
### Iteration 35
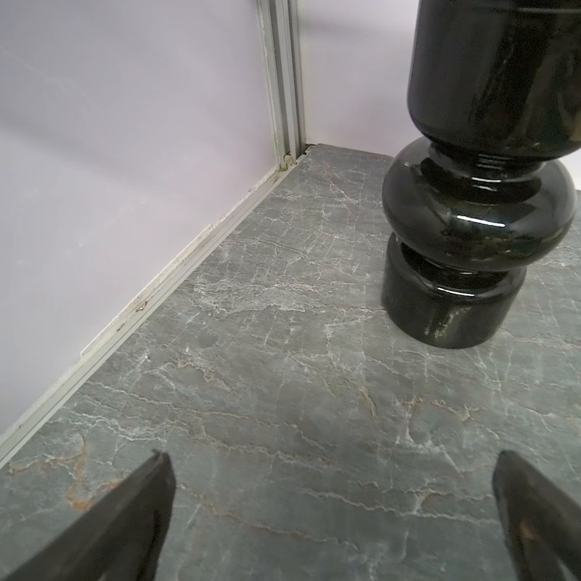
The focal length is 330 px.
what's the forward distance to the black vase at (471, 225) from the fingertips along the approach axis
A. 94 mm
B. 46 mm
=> A

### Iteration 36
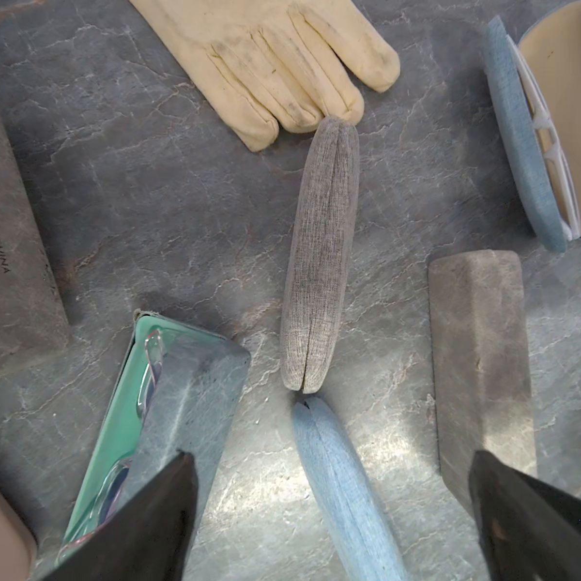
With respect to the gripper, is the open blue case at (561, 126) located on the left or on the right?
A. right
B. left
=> A
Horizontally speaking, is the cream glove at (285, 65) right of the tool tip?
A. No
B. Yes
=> A
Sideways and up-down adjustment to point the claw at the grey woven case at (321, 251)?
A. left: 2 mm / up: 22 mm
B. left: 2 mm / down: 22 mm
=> A

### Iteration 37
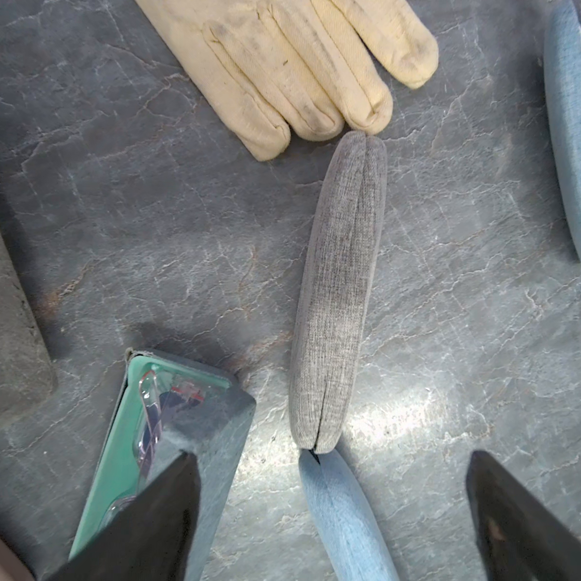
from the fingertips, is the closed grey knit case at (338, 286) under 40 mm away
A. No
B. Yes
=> A
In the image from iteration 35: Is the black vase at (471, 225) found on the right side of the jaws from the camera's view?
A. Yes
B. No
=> A
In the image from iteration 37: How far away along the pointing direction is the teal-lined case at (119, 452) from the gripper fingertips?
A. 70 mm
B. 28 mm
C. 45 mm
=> A
